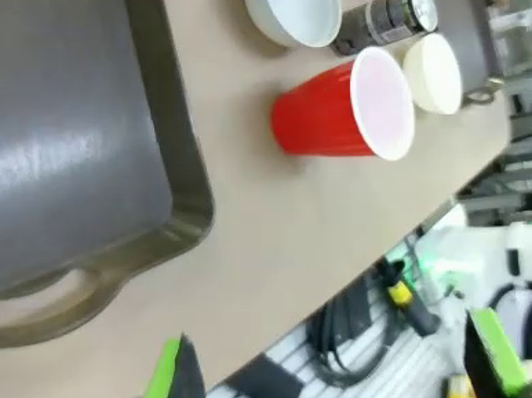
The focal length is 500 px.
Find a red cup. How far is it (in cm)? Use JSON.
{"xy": [353, 109], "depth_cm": 38.9}
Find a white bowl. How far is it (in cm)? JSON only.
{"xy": [423, 68], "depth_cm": 63.7}
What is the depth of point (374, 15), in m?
0.516
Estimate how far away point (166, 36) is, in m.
0.360
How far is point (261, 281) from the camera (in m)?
0.462
